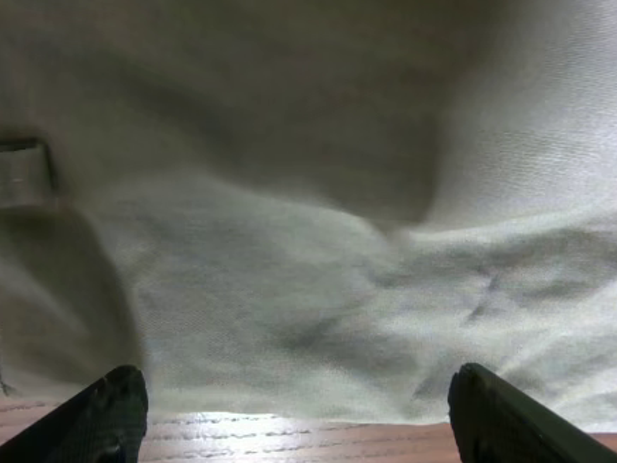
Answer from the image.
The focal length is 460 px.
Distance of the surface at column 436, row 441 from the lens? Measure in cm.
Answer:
17.9 centimetres.
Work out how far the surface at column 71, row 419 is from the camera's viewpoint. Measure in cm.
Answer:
6.8 centimetres from the camera.
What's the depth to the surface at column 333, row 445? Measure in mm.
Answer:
About 164 millimetres from the camera.
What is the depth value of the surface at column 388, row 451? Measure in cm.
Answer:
Close to 17.3 centimetres.
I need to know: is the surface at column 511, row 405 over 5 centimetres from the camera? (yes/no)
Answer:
Yes
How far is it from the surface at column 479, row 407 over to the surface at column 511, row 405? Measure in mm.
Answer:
Around 10 millimetres, point to point.
